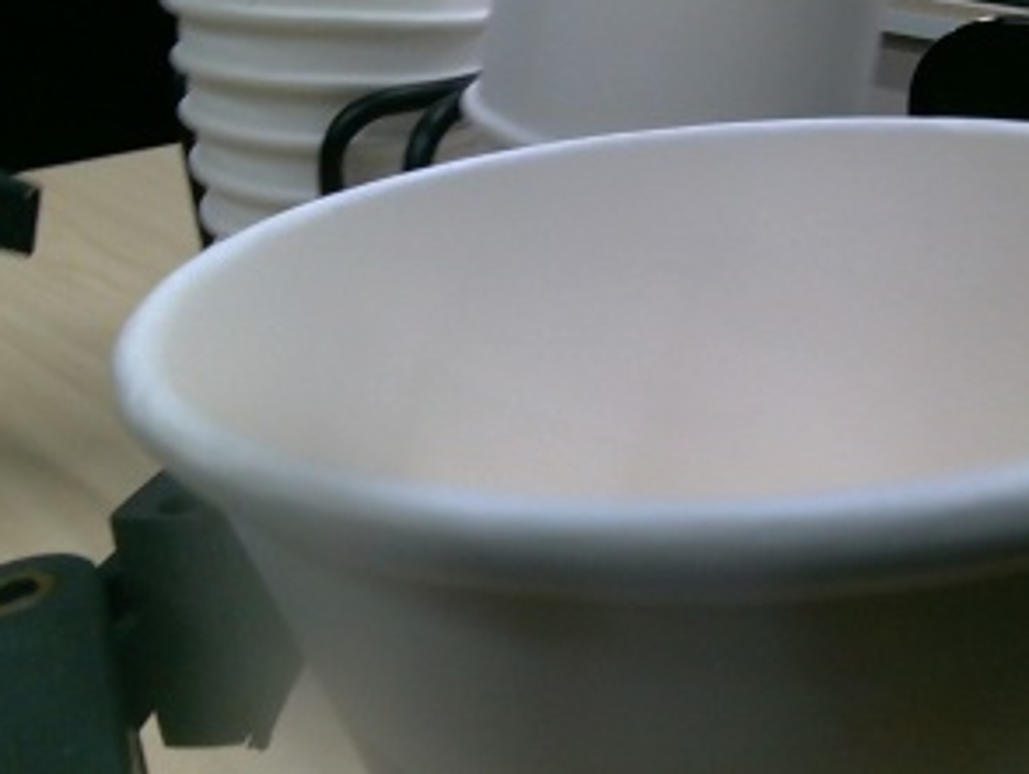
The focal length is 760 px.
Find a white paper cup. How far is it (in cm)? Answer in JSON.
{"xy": [694, 29], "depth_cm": 12.3}
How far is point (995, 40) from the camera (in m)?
0.837
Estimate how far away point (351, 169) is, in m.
0.190
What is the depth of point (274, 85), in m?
0.178
